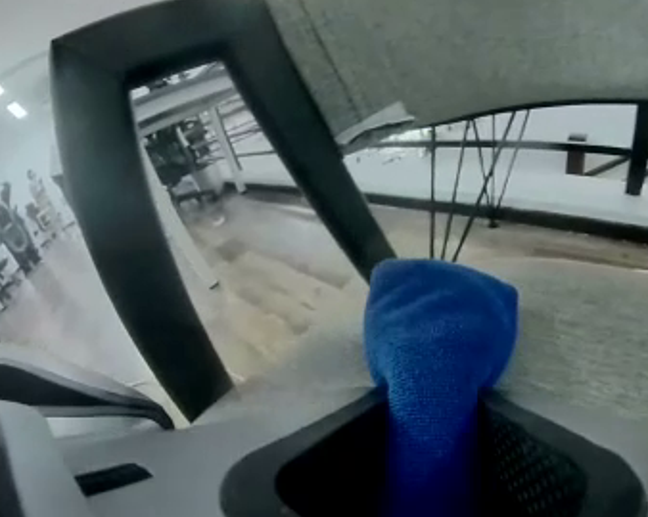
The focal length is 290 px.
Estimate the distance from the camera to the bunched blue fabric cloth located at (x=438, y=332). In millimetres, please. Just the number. 97
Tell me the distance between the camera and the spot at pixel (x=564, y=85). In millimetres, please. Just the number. 136
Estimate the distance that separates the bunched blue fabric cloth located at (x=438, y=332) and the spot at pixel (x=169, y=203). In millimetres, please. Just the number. 1178
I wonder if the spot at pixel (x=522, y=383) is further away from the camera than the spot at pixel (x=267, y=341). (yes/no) No.
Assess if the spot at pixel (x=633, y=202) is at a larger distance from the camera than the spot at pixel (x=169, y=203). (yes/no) No.
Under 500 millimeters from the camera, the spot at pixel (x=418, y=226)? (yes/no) No.
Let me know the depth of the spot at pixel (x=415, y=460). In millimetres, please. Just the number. 77
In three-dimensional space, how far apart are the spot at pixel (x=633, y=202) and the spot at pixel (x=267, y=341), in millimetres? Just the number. 1194
